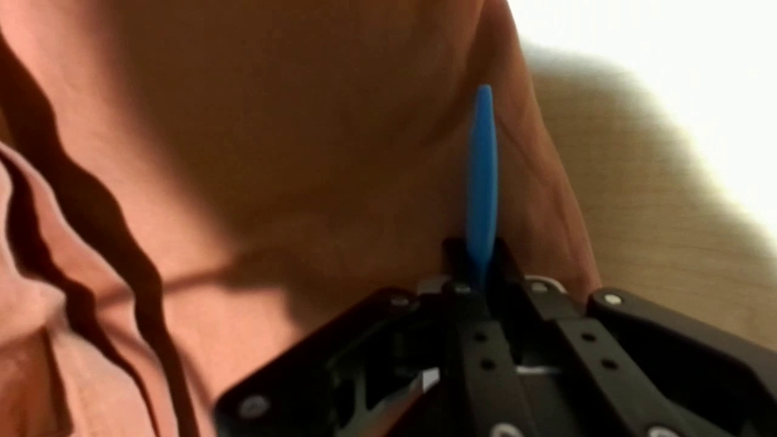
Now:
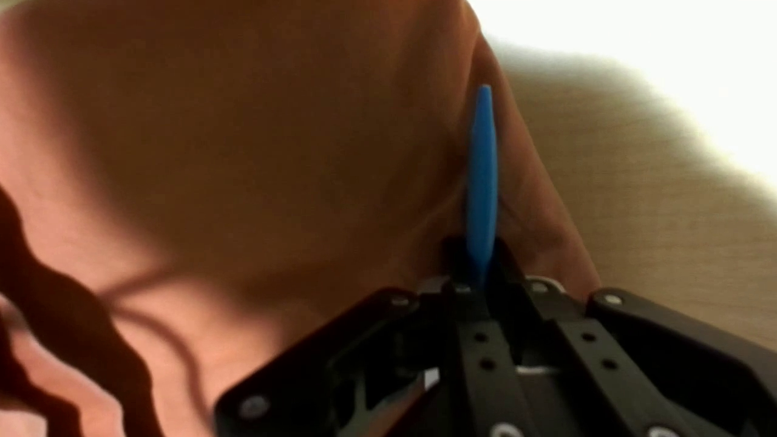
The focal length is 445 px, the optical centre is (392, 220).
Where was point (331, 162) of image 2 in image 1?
[350, 82]
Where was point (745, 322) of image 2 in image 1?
[725, 267]
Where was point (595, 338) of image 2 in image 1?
on the gripper
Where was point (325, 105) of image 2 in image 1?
[348, 27]
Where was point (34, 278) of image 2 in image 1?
[65, 172]
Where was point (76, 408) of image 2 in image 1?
[95, 300]
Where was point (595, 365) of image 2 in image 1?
on the gripper
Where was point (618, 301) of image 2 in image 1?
on the gripper
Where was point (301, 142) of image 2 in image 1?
[324, 60]
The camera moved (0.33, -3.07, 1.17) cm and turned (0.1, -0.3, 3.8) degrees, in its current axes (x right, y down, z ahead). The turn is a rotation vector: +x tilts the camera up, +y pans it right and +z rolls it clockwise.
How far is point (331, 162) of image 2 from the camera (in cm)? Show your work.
Match in image 1: (350, 82)
Lens distortion: small
With the camera's turn undone = (350, 82) rotated by (-0.1, 0.3, -3.8) degrees = (343, 86)
Shift in y = 86 - 162 = -76 px
Pixels from centre = 86 - 220 = -134 px
Depth = (focal length * move down - pixels from centre * move ahead) / shift = (445 * (-3.07) - (-134) * 1.17) / (-76) = (-1366.15 - (-156.78)) / (-76) = -1209.37 / (-76) = 15.9 cm
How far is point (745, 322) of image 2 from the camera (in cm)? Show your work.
Match in image 1: (725, 267)
Lens distortion: small
With the camera's turn undone = (725, 267) rotated by (-0.1, 0.3, -3.8) degrees = (731, 246)
Shift in y = 246 - 322 = -76 px
Pixels from centre = 246 - 220 = 26 px
Depth = (focal length * move down - pixels from centre * move ahead) / shift = (445 * (-3.07) - 26 * 1.17) / (-76) = (-1366.15 - 30.42) / (-76) = -1396.57 / (-76) = 18.4 cm
